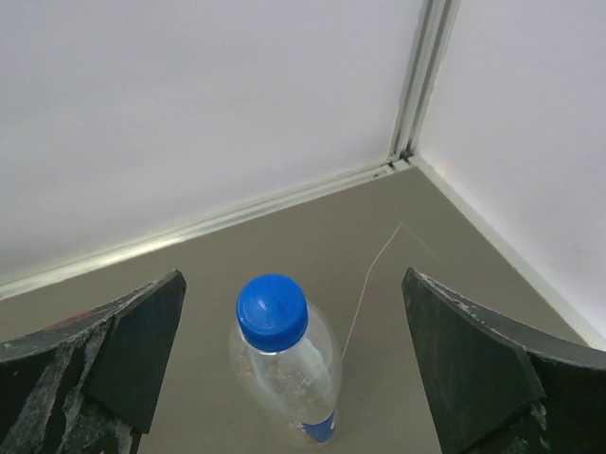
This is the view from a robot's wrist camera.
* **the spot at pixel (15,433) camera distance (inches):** 2.5
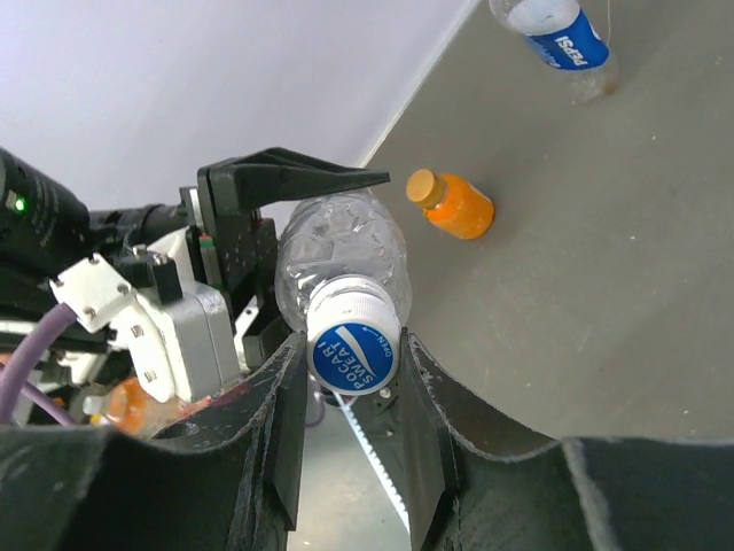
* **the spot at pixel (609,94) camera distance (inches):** 19.6
